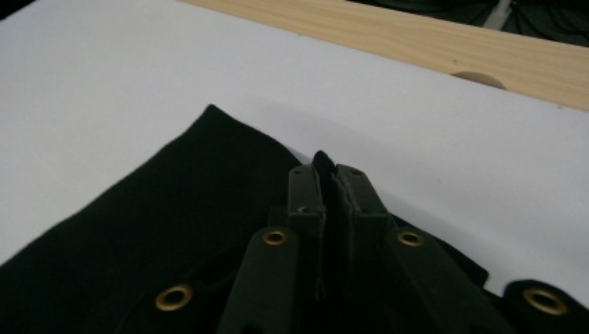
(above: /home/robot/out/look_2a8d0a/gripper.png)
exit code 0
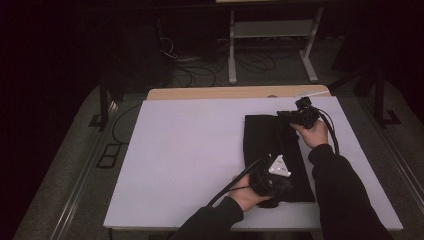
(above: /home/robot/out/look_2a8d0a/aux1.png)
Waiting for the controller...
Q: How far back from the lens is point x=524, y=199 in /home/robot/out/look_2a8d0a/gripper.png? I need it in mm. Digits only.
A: 157
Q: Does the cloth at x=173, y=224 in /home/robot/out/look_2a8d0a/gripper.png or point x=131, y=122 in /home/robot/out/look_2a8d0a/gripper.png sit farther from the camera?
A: point x=131, y=122 in /home/robot/out/look_2a8d0a/gripper.png
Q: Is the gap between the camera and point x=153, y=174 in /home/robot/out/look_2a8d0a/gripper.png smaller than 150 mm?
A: no
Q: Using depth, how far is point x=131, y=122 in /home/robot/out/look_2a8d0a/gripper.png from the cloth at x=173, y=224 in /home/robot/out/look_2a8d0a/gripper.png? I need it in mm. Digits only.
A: 108
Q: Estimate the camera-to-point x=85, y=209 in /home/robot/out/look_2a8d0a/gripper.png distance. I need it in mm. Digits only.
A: 201
